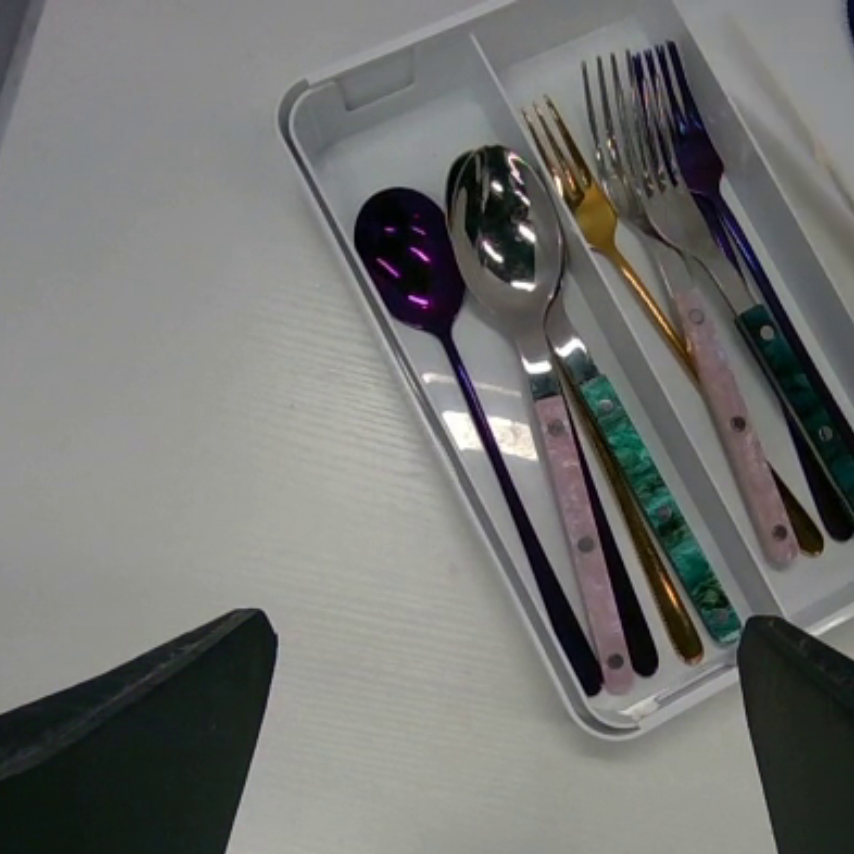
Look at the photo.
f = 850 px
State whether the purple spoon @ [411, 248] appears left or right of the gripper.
For alignment with the purple spoon @ [411, 248], the direction of travel is left.
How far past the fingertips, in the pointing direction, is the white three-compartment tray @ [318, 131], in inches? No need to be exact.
The approach-axis offset between the TCP and the white three-compartment tray @ [318, 131] is 10 in.
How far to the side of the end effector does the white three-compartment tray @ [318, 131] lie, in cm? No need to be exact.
Lining my fingers up with the white three-compartment tray @ [318, 131] takes a sideways move of 8 cm left.
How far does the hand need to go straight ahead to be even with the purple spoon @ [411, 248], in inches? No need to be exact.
Along the gripper's pointing direction, the purple spoon @ [411, 248] lies ahead of the fingertips by 8 in.
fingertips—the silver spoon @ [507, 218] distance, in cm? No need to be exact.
Right now, the silver spoon @ [507, 218] is 22 cm from the gripper tips.
